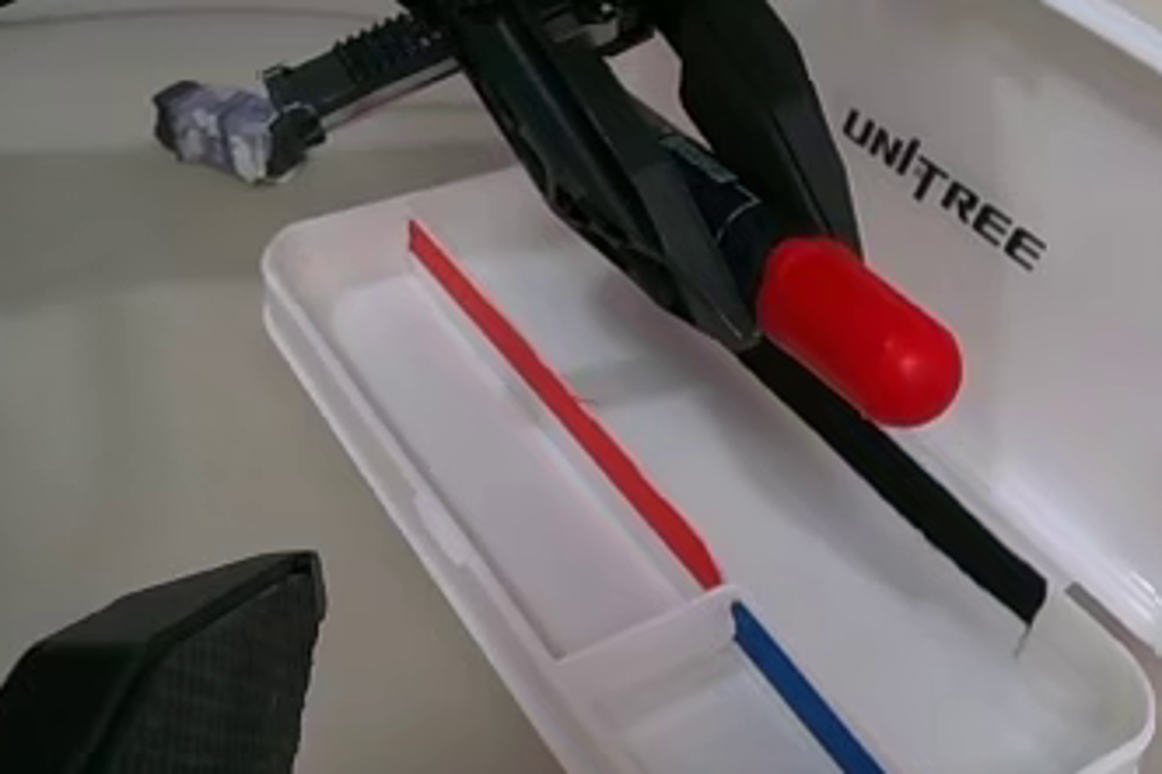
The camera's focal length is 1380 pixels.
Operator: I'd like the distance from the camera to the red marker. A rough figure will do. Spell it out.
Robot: Twenty centimetres.
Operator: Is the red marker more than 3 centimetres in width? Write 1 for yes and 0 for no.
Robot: 0
